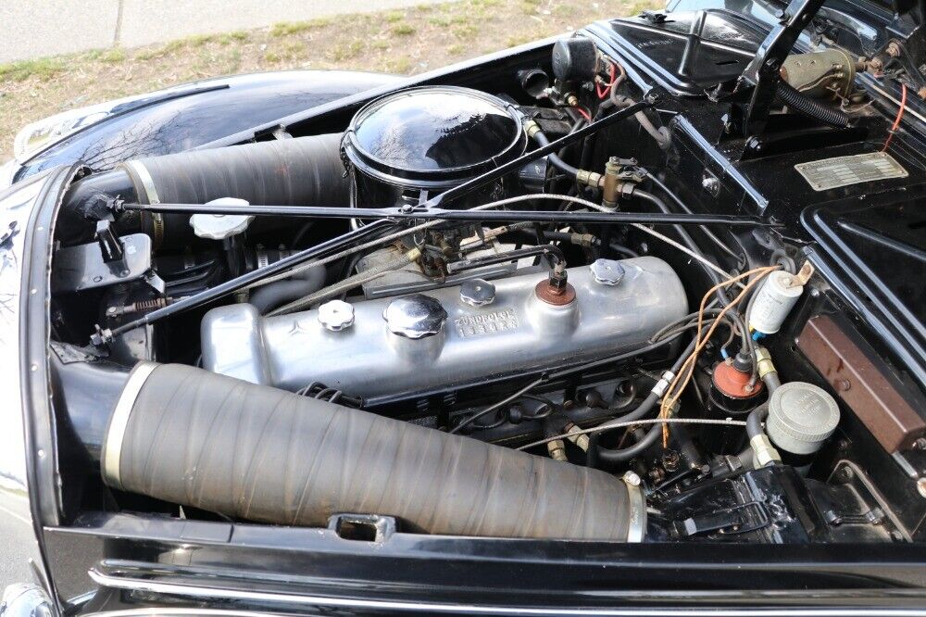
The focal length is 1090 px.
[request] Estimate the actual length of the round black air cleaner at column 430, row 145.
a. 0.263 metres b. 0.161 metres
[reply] a
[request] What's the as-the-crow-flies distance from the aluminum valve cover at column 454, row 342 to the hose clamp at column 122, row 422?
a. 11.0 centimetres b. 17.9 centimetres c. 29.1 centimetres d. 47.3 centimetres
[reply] d
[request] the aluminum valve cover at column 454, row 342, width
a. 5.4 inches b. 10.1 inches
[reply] a
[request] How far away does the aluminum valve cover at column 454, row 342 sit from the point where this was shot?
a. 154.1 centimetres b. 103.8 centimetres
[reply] a
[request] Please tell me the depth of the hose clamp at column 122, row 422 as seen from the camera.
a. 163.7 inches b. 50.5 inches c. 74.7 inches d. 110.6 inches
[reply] b
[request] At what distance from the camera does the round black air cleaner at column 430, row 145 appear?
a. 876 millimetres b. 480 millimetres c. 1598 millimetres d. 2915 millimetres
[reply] c
